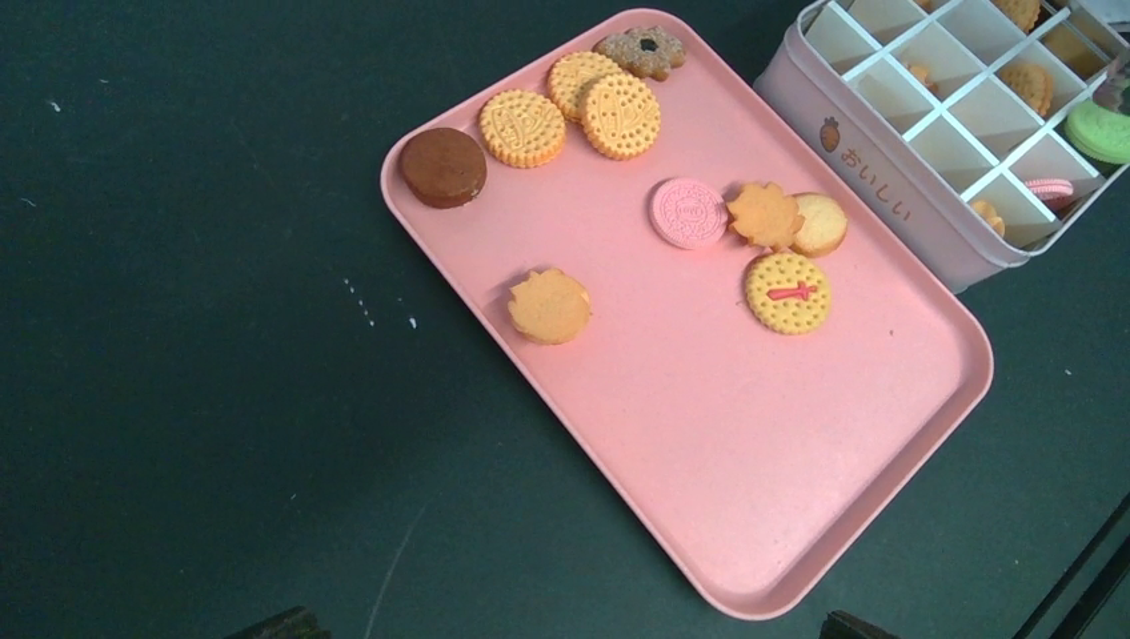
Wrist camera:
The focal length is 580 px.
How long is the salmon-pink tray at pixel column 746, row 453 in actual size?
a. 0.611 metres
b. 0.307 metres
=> b. 0.307 metres
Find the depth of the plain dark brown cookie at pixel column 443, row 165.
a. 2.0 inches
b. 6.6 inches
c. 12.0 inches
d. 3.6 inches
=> c. 12.0 inches
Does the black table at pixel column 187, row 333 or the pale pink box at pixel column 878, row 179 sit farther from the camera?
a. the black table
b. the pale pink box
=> b. the pale pink box
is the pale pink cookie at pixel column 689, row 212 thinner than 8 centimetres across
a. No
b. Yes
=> b. Yes
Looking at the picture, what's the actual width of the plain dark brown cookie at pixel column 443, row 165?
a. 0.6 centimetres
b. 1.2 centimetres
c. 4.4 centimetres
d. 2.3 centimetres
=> c. 4.4 centimetres
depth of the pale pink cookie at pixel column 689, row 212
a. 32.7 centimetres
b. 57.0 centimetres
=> a. 32.7 centimetres
